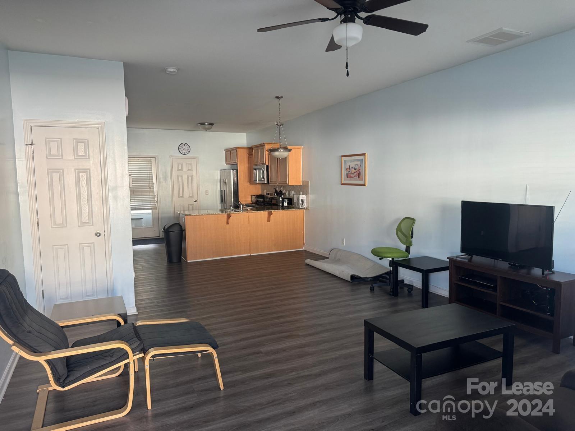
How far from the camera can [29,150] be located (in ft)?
13.1

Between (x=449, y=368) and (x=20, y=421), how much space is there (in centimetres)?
292

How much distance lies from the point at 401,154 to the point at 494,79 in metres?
1.61

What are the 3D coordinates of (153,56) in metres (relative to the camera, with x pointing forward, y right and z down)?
(4.09, -1.46, -1.73)

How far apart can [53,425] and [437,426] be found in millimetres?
2268

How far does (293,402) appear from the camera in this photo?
2.63m

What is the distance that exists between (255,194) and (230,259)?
2991mm

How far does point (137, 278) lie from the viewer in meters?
6.07

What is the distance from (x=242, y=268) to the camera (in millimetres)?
6672

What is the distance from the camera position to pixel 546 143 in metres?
3.76

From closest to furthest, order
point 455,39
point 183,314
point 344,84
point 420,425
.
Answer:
1. point 420,425
2. point 455,39
3. point 183,314
4. point 344,84

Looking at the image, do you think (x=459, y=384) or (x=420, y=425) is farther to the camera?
(x=459, y=384)

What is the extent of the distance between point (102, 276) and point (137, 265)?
109 inches

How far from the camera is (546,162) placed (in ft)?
12.4

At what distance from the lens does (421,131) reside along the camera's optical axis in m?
5.20

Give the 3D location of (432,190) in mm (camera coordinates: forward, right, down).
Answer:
(5066, 1963, -343)

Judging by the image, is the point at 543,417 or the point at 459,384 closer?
the point at 543,417

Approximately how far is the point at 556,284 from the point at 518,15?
2.32m

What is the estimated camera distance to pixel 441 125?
4891mm

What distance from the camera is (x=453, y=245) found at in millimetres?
4777

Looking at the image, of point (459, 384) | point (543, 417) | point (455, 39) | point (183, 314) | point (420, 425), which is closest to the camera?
point (543, 417)

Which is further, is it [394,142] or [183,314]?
[394,142]

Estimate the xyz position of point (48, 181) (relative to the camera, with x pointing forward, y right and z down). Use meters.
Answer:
(4.11, -2.62, -0.37)
